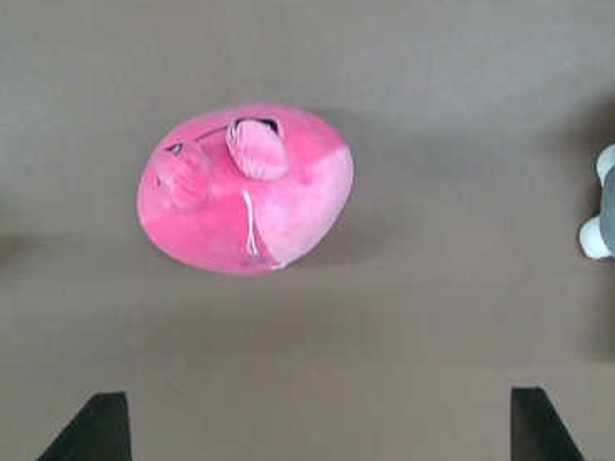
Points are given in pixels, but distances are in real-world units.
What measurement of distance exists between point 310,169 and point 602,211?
0.910ft

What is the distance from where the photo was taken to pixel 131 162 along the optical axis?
2.187 feet

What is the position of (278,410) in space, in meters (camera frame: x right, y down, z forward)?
(-0.028, 0.182, 0.684)

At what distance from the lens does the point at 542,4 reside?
588 millimetres

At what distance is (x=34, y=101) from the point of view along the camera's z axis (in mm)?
671

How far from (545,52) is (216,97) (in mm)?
326

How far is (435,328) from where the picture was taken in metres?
0.65

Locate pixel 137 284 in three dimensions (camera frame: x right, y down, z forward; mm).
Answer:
(-171, 54, 685)

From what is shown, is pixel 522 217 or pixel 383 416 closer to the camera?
pixel 522 217

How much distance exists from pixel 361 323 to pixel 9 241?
372mm

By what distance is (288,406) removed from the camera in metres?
0.68

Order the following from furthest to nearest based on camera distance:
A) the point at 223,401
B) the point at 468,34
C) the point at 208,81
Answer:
1. the point at 223,401
2. the point at 208,81
3. the point at 468,34

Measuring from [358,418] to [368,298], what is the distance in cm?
12.5

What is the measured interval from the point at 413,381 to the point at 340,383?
74 millimetres

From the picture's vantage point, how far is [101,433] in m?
0.14

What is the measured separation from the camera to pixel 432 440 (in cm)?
66.7

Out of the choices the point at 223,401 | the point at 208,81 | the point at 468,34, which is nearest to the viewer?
the point at 468,34

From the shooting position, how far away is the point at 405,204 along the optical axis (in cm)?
63.5

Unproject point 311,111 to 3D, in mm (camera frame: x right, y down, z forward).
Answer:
(5, -118, 634)

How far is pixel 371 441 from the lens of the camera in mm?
676

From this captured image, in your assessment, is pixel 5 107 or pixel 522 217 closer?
pixel 522 217

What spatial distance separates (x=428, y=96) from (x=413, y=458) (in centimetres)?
36.6
